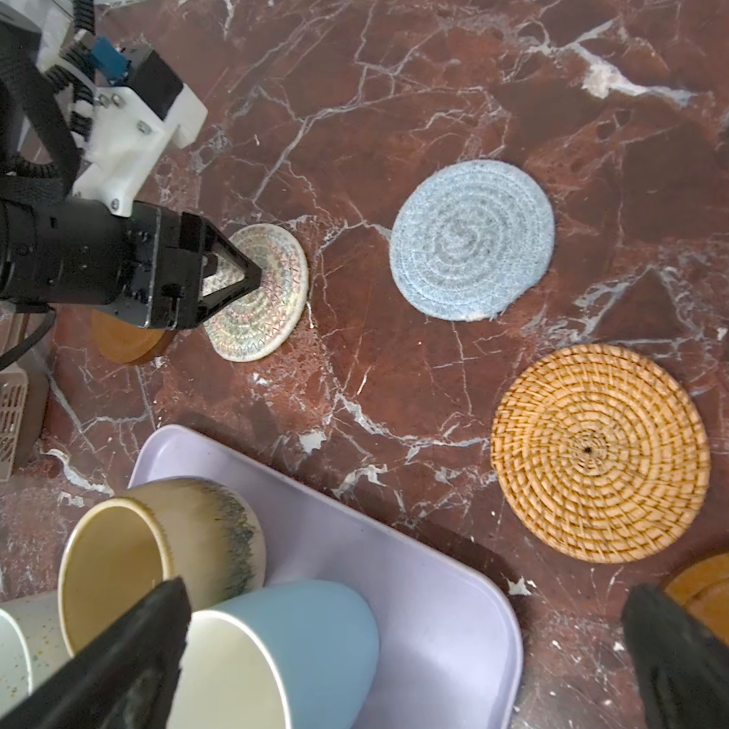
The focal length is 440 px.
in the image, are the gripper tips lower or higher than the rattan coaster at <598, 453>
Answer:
lower
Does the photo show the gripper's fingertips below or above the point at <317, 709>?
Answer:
above
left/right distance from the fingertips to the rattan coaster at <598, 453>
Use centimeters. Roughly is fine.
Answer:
11 centimeters to the right
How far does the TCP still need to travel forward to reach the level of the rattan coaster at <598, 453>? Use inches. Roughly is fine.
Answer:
approximately 5 inches
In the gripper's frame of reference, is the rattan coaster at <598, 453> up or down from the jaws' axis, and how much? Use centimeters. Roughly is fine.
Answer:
7 centimeters down
